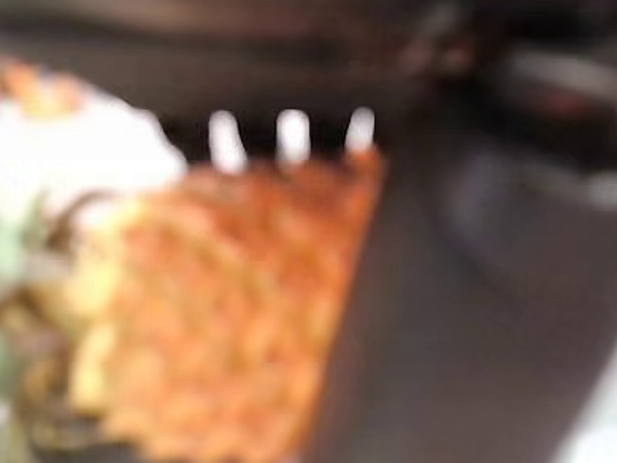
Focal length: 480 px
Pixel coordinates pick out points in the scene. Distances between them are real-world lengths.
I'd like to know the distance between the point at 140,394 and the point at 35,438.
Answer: ~3.1 in.
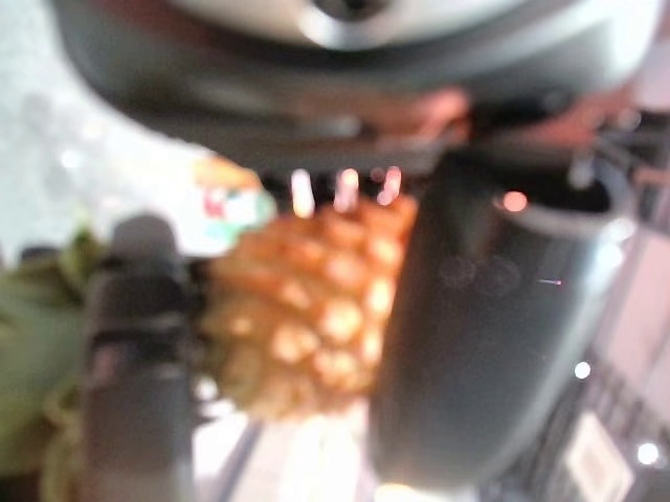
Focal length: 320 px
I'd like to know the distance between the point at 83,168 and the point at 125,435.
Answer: ~20.4 in.
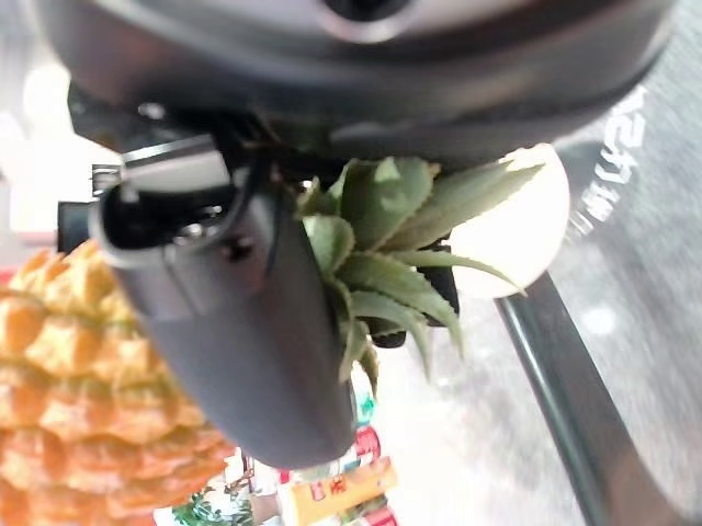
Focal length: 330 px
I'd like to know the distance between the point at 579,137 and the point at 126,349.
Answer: ~14.7 in.
